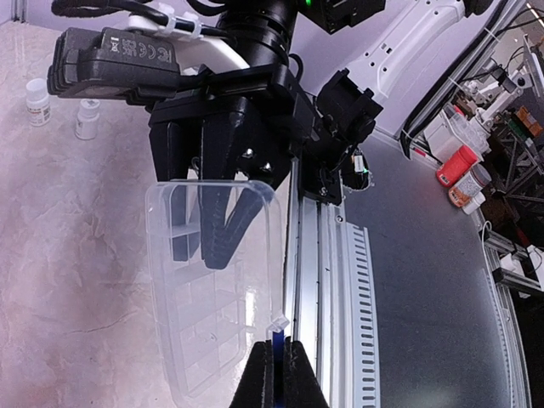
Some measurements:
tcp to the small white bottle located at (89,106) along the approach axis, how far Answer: ~25.8 cm
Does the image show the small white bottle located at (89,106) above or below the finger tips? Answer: above
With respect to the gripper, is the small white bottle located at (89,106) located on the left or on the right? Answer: left
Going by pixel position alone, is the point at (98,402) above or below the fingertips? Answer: below
